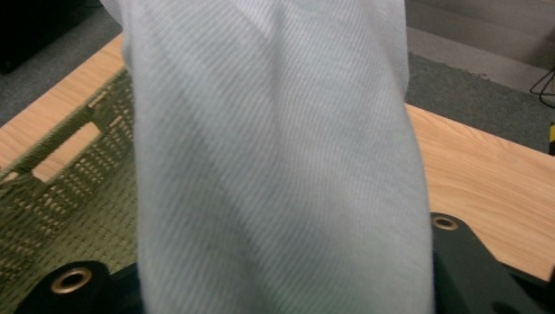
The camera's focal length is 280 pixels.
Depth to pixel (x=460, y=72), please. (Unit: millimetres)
About 1333 mm.
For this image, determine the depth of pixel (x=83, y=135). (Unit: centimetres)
It's 42.3 cm away.
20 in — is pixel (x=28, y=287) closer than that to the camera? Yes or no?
Yes
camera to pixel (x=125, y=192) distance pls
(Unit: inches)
The depth is 14.7 in.
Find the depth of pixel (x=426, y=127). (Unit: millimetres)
Its depth is about 437 mm.
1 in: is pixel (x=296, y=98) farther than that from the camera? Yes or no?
Yes
